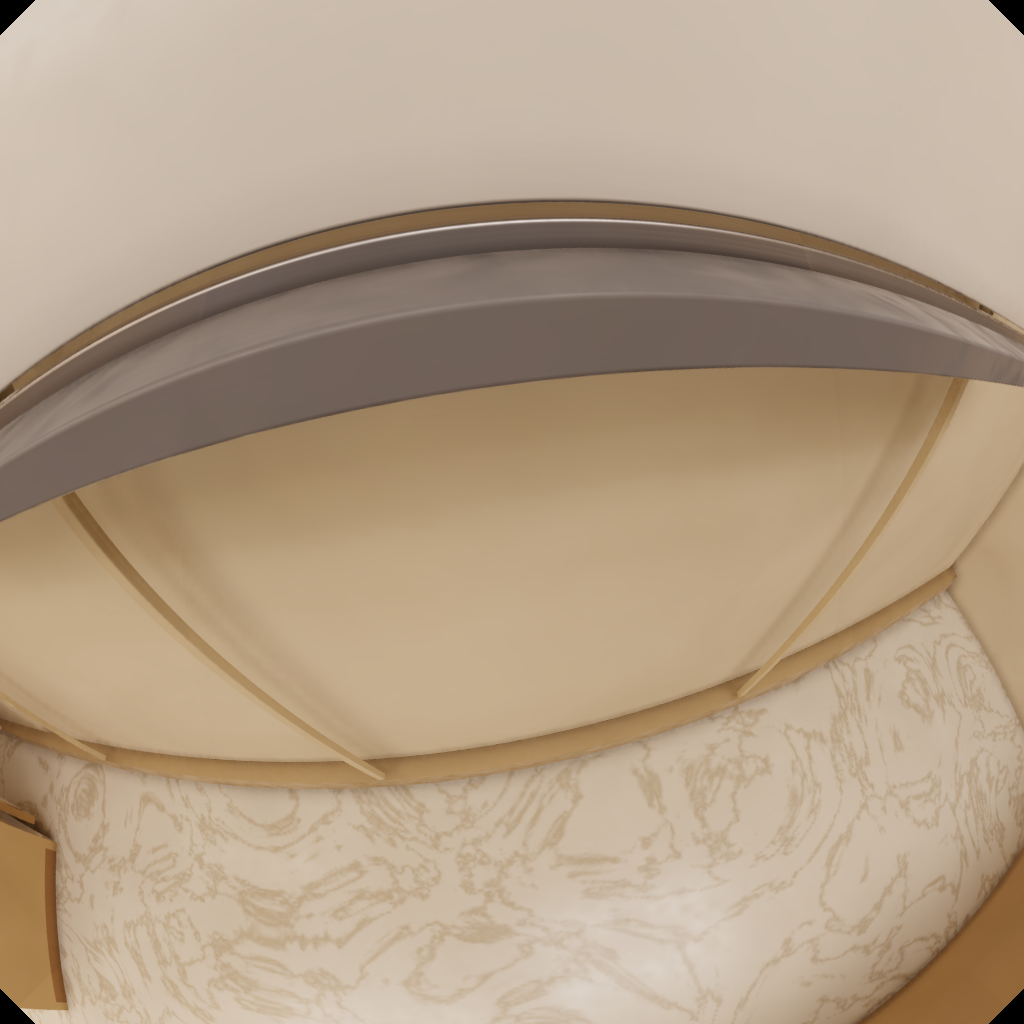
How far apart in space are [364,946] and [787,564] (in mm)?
1056

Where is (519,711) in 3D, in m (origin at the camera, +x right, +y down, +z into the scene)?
(0.012, 0.328, 0.641)

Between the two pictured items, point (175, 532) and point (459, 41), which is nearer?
point (459, 41)

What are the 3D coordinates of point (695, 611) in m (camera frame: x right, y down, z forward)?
(0.241, 0.131, 0.508)

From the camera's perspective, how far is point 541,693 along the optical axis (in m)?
0.60

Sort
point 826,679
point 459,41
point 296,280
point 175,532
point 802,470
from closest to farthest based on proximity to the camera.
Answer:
point 459,41 → point 296,280 → point 175,532 → point 802,470 → point 826,679

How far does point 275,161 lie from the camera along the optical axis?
2.91 inches

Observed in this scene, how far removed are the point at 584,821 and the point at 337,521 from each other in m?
0.81

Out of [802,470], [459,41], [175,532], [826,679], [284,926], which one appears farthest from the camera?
[826,679]

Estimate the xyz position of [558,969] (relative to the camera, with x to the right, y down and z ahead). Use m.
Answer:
(0.090, 0.884, 0.463)

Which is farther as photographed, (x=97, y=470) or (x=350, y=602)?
(x=350, y=602)

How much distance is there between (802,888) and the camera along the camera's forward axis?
0.49 metres

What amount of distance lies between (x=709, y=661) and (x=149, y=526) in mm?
821

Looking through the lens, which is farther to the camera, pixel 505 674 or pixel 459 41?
pixel 505 674

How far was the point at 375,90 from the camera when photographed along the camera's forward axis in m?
0.07

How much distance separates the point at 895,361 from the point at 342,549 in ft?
1.15

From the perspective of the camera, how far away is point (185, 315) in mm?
98

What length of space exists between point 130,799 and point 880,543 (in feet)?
6.14

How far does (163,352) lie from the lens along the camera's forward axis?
0.267ft

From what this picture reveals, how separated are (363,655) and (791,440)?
1.595 ft

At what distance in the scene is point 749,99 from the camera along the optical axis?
7.4 centimetres

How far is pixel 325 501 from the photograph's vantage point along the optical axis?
276mm

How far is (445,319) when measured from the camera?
0.07m
